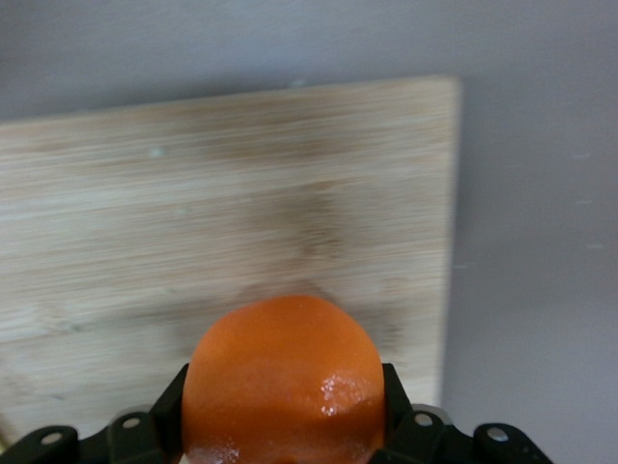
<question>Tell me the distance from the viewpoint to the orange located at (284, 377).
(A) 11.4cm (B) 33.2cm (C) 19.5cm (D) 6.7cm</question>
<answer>(A) 11.4cm</answer>
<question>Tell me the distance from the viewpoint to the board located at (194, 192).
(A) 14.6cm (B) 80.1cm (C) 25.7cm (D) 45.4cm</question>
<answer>(A) 14.6cm</answer>
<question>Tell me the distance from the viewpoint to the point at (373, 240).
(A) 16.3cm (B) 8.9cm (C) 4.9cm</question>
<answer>(A) 16.3cm</answer>
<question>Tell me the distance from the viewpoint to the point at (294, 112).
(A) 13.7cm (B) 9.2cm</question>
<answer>(A) 13.7cm</answer>
